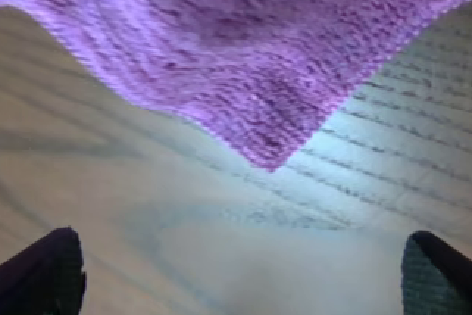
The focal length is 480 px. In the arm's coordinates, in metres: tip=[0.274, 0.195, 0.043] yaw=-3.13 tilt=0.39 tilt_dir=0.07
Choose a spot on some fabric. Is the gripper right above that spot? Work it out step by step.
Fabric: at (269, 108)
Going straight down, the gripper lands at: (306, 140)
Gap right in the image ≈ -0.011 m
Gap up in the image ≈ 0.009 m
Image right, in the arm's axes = (cos(yaw), sin(yaw)) = (cos(-3.13), sin(-3.13)) = (-1.000, -0.012)
Image up, in the arm's axes = (-sin(yaw), cos(yaw)) = (0.012, -1.000)
Move = gap right · image right + gap up · image up = -0.011 · (-1.000, -0.012) + 0.009 · (0.012, -1.000) = (0.011, -0.009) m
Target = tip + move = (0.274, 0.195) + (0.011, -0.009) = (0.285, 0.186) m
Length of the move = √(0.011² + (-0.009)²) = 0.014 m
Lined up (within 0.02 m)? 0.014 < 0.02, so yes
